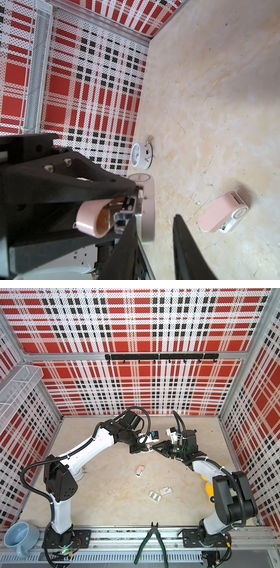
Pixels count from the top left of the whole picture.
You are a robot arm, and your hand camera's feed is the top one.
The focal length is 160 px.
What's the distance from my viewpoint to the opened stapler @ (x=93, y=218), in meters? around 0.099 m
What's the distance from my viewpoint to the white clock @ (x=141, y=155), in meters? around 0.512 m
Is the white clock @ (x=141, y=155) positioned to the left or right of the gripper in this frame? left
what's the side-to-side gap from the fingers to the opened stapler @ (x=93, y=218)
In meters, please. left: 0.037 m
